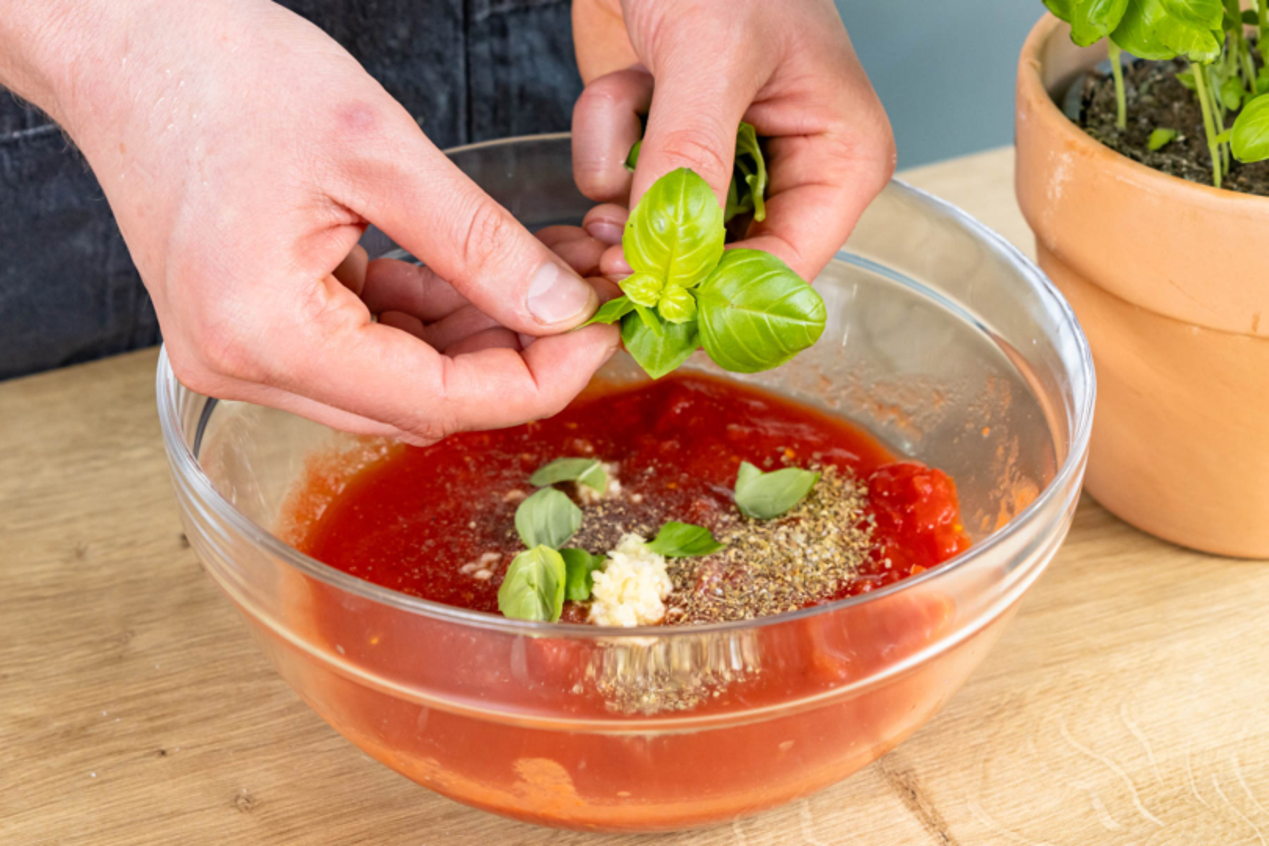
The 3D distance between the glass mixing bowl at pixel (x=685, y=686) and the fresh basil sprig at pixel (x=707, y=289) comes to 0.110m.
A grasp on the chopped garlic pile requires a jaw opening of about 0.023m.
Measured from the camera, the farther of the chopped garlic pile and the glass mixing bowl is the chopped garlic pile.
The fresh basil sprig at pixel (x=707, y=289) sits 0.475m from the camera.
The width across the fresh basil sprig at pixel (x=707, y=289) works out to 0.057m.
